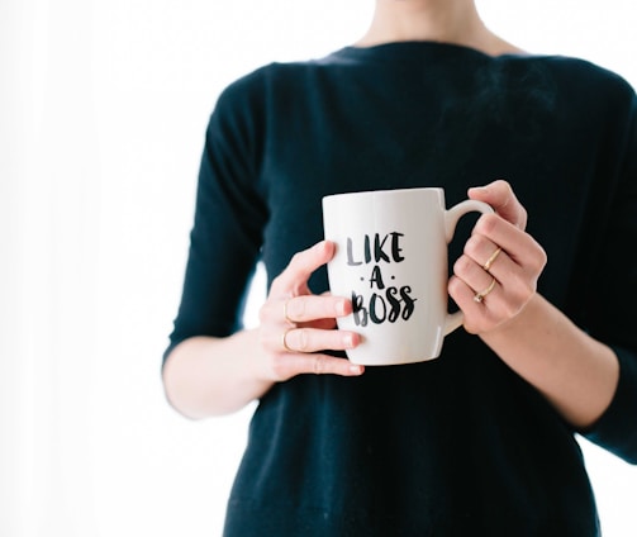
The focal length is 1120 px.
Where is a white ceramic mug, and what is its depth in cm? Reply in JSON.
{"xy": [394, 270], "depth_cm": 76.1}
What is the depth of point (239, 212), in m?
1.016
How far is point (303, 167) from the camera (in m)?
0.964
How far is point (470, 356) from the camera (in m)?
0.913
